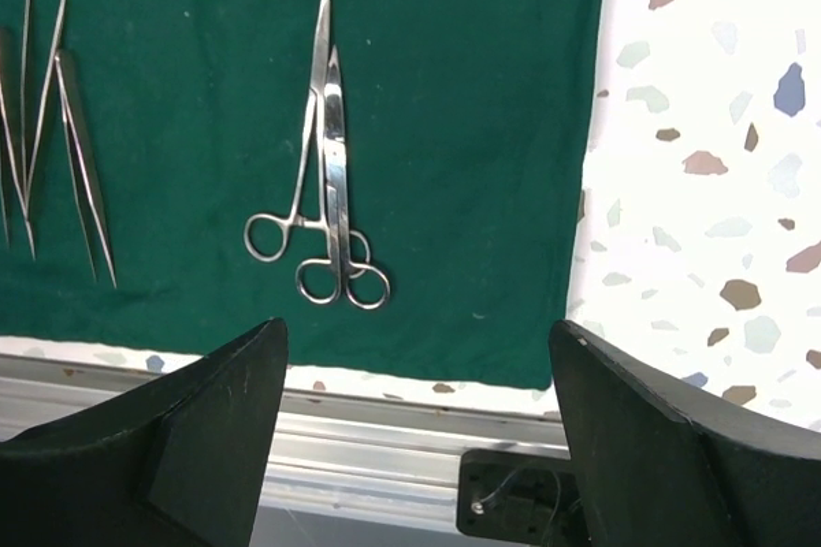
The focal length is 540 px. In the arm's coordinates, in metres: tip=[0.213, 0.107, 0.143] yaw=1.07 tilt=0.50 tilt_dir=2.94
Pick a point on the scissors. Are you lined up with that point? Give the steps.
Scissors: at (324, 111)
Where the gripper would land: (462, 200)
Gap right in the image ~ -0.067 m
Gap up in the image ~ 0.043 m
Image right, in the arm's axes = (cos(yaw), sin(yaw)) = (cos(1.07), sin(1.07)) = (0.480, 0.877)
Image up, in the arm's axes = (-sin(yaw), cos(yaw)) = (-0.877, 0.480)
Move = gap right * image right + gap up * image up = -0.067 * (0.480, 0.877) + 0.043 * (-0.877, 0.480) = (-0.070, -0.038) m
New position = tip + move = (0.213, 0.107) + (-0.070, -0.038) = (0.143, 0.069) m
Distance to move = sqrt((-0.070)**2 + (-0.038)**2) = 0.080 m
Lined up (within 0.02 m)? 0.080 >= 0.02, so no
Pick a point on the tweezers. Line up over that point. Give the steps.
Tweezers: at (81, 162)
Where the gripper would land: (462, 200)
Gap right in the image ~ -0.206 m
Gap up in the image ~ 0.015 m
Image right, in the arm's axes = (cos(yaw), sin(yaw)) = (cos(1.07), sin(1.07)) = (0.480, 0.877)
Image up, in the arm's axes = (-sin(yaw), cos(yaw)) = (-0.877, 0.480)
Move = gap right * image right + gap up * image up = -0.206 * (0.480, 0.877) + 0.015 * (-0.877, 0.480) = (-0.112, -0.173) m
New position = tip + move = (0.213, 0.107) + (-0.112, -0.173) = (0.101, -0.066) m
Distance to move = sqrt((-0.112)**2 + (-0.173)**2) = 0.206 m
Lined up already (within 0.02 m)? 0.206 >= 0.02, so no
